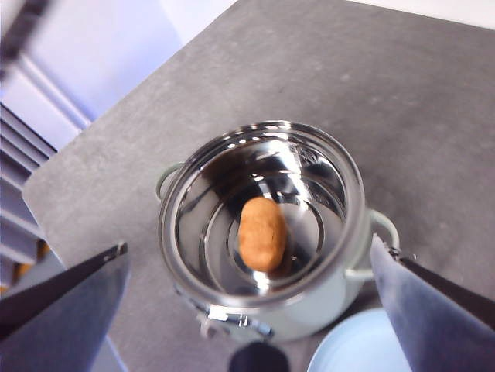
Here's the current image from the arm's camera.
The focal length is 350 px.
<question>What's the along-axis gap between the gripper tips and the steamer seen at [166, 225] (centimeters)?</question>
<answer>25.1 centimeters</answer>
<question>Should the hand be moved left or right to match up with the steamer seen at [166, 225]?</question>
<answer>Left</answer>
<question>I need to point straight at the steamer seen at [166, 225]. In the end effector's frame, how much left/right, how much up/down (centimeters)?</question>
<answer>Left by 10.2 centimeters and down by 12.1 centimeters</answer>
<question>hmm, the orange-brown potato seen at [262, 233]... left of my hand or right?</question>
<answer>Right</answer>
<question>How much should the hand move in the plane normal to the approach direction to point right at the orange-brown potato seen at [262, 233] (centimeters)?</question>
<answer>Right by 1.1 centimeters and down by 12.4 centimeters</answer>
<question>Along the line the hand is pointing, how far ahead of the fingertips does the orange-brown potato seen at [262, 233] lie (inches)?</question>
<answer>9.3 inches</answer>
